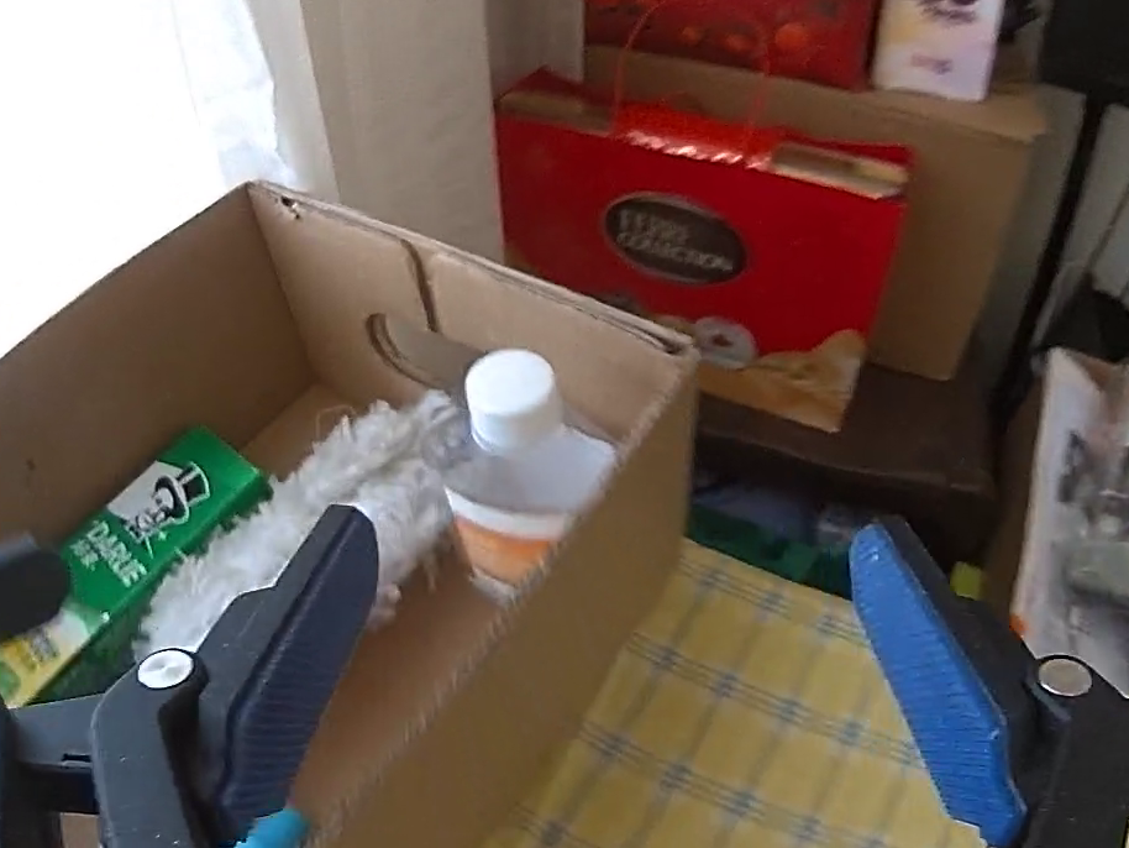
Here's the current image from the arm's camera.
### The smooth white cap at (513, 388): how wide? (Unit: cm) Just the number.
2.9

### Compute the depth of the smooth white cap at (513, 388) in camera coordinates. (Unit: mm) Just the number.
239

